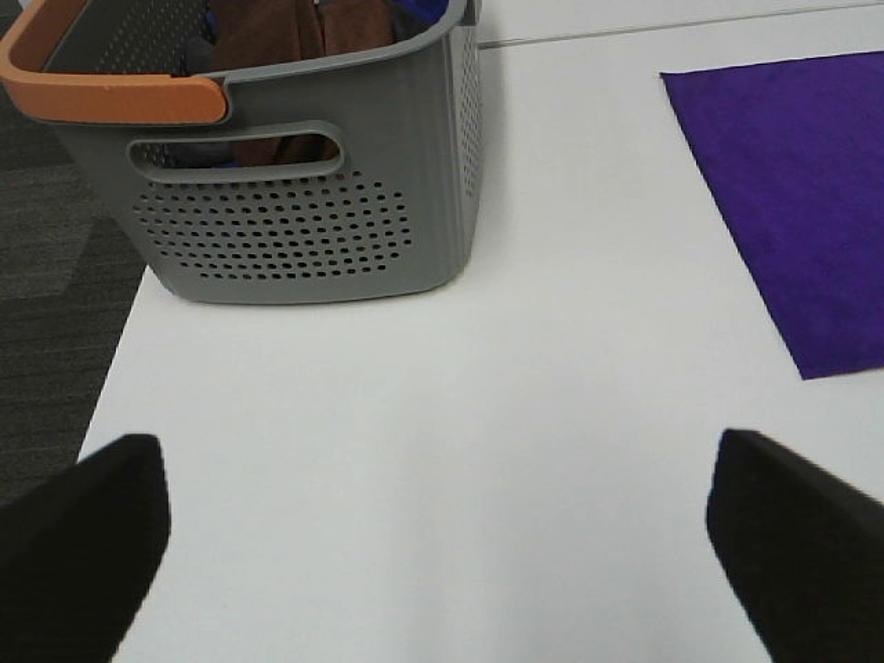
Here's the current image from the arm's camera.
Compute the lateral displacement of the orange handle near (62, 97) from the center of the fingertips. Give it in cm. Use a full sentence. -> The off-center distance of the orange handle near (62, 97) from the gripper centerline is 19.0 cm left.
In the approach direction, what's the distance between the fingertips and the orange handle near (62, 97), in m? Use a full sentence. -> The forward offset of the orange handle near (62, 97) from the gripper's fingertips along the gripper's axis is 0.269 m.
